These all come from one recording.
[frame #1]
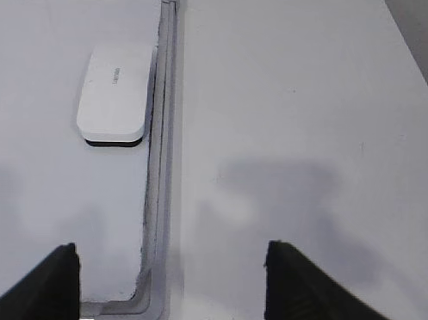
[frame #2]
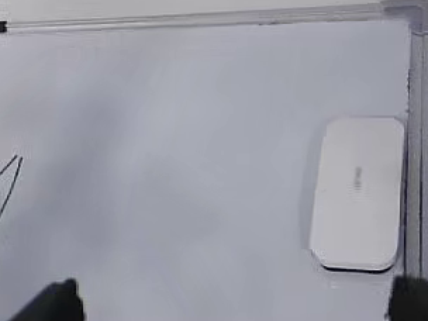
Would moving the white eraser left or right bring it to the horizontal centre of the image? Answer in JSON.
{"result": "left"}
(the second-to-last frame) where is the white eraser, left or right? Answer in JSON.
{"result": "left"}
